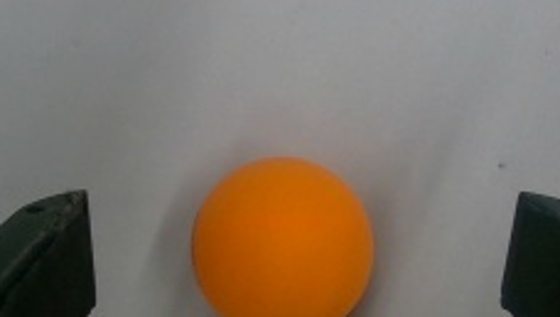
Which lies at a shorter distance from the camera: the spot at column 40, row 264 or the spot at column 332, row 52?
the spot at column 40, row 264
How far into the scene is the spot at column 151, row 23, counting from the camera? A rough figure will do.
15 cm
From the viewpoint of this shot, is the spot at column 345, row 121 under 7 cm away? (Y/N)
N
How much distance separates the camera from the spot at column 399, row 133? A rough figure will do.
14 cm
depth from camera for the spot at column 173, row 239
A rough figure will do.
14 cm
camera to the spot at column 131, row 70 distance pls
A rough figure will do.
15 cm
